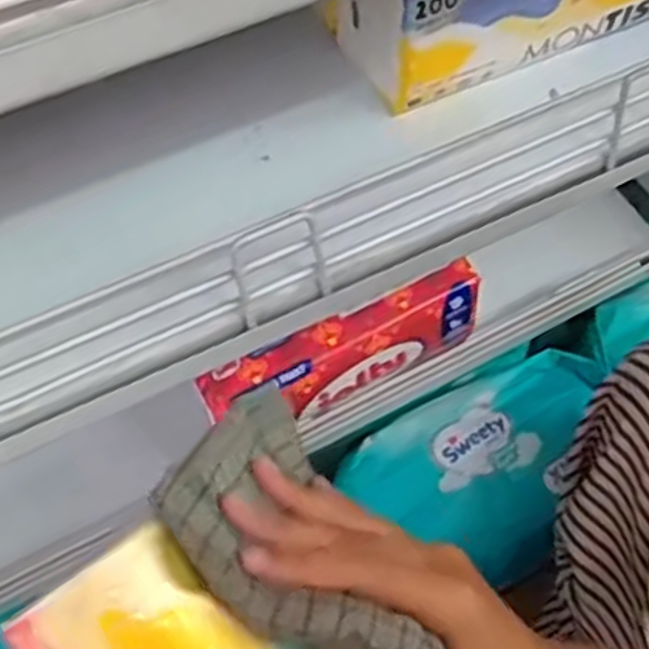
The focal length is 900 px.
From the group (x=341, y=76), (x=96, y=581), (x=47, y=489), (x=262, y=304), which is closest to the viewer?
(x=96, y=581)

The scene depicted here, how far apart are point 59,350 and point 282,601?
0.164 meters

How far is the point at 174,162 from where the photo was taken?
0.586m

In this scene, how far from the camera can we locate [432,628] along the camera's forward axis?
1.138ft

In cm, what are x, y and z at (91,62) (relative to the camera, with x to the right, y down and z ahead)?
(-14.1, -16.0, 55.5)

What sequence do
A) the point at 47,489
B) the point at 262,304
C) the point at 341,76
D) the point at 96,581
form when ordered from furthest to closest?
the point at 47,489, the point at 341,76, the point at 262,304, the point at 96,581

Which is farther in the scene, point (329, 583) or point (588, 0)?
point (588, 0)

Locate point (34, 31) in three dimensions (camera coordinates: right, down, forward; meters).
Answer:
(-0.084, -0.085, 0.266)

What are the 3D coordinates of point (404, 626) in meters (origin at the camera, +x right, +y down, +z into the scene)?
(0.030, 0.111, 0.337)

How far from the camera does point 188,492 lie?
1.169 ft

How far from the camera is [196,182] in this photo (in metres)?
0.593

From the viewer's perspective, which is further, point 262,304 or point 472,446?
point 472,446

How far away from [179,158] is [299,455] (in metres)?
0.245

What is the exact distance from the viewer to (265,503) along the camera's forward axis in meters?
0.373

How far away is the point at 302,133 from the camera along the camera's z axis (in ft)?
1.865

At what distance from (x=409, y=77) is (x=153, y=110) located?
0.183 m

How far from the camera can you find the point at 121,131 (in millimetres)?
578

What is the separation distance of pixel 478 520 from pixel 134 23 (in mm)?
411

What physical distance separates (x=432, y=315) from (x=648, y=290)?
0.258m

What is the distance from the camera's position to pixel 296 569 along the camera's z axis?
13.58 inches

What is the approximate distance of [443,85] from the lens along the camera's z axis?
1.588 feet

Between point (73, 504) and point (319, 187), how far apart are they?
0.279 metres
